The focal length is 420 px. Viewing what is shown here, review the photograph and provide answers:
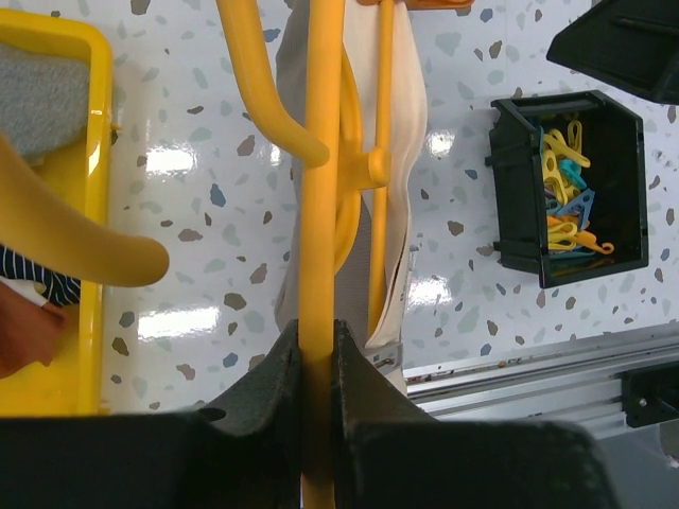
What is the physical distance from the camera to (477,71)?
16.55 inches

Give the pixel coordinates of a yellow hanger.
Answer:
(320, 191)

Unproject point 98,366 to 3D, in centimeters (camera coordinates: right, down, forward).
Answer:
(-19.5, 8.5, 32.2)

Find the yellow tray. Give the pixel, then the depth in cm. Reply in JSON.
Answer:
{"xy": [94, 170], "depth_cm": 29.9}

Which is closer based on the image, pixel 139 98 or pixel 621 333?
pixel 139 98

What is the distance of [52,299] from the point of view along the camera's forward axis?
1.066ft

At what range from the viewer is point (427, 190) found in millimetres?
421

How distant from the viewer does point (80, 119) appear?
309mm

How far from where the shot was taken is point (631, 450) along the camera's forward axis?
0.104 ft

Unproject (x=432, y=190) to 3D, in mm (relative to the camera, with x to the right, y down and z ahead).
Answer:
(88, -69, 422)

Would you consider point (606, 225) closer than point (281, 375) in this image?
No

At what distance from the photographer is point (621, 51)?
0.18 m

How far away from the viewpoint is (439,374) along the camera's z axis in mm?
445

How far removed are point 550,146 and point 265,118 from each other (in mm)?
423

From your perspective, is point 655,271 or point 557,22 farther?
point 655,271

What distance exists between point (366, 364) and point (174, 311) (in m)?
0.32

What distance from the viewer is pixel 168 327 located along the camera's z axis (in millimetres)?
380

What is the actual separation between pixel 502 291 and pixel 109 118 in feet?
1.32

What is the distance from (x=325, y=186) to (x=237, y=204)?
29.2 cm
